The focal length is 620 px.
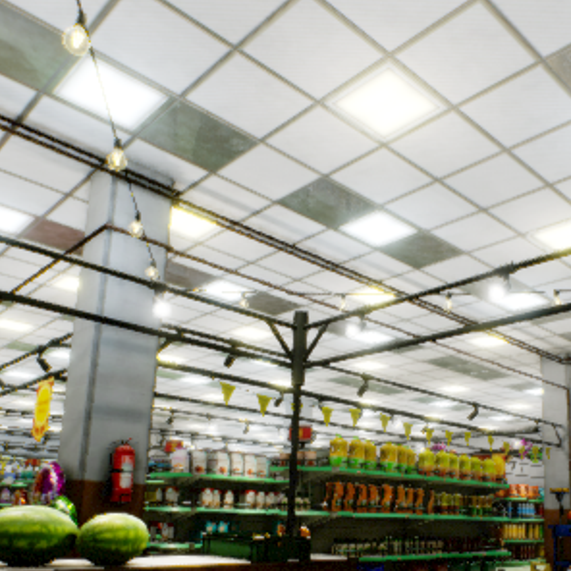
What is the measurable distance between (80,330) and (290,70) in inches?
134

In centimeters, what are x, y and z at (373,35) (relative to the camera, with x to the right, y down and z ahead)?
(73, -190, 524)

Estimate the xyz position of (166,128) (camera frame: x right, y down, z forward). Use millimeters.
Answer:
(-1105, -1465, 6708)

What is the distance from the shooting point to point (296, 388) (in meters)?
6.60

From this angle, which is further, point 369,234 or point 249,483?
point 249,483

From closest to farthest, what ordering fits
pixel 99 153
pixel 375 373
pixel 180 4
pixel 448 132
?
pixel 180 4 → pixel 448 132 → pixel 99 153 → pixel 375 373

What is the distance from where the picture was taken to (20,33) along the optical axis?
5.73 metres

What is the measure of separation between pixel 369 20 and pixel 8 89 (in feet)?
11.1

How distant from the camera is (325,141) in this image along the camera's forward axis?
6619mm

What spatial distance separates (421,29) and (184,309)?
26.1 feet

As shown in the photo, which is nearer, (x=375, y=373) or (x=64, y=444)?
(x=64, y=444)

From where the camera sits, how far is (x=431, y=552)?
347 inches

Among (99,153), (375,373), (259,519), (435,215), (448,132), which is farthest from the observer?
(375,373)

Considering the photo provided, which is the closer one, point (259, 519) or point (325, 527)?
point (325, 527)

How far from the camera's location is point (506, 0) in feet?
15.6

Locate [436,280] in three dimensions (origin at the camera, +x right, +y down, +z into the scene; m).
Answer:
(2.44, -0.04, 9.75)

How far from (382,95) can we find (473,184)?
179 centimetres

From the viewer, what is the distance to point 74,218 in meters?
8.83

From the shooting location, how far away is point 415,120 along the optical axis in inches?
242

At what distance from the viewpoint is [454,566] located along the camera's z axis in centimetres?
922

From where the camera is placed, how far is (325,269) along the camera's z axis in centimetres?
969

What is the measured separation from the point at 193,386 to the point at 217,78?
14.3m

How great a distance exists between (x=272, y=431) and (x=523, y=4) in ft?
82.3
